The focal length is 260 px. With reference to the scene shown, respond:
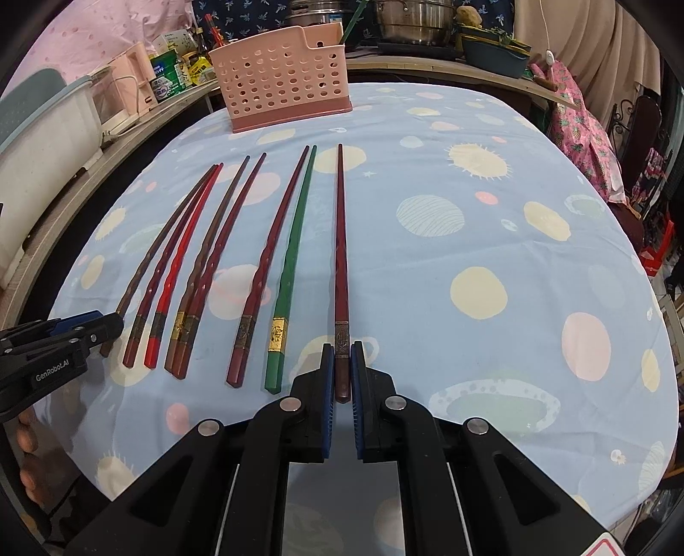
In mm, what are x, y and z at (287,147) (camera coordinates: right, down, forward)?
(-63, -156, 261)

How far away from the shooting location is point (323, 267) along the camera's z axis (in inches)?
6.31

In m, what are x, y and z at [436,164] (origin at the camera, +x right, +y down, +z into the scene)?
(0.084, -0.112, 0.213)

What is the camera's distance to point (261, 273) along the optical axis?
160mm

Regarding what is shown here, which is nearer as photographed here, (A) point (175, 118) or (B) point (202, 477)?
(B) point (202, 477)

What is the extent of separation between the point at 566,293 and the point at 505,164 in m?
0.155

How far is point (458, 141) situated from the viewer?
0.239m

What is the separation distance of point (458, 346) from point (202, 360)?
13.9cm

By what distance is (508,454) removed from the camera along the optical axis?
0.051 metres

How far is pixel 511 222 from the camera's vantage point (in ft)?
0.542

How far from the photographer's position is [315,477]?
9.5cm

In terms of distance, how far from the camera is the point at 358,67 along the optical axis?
0.486 meters

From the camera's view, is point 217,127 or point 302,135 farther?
point 217,127

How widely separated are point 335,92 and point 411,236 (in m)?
0.279

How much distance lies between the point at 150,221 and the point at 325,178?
0.195m

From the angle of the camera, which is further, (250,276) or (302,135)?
(302,135)

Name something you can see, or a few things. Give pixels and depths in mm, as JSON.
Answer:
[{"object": "planet-print tablecloth", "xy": [470, 256], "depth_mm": 152}, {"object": "pink perforated basket", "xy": [281, 81], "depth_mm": 270}, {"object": "dark red chopstick", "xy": [340, 256], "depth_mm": 161}]

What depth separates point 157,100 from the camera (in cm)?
55.8
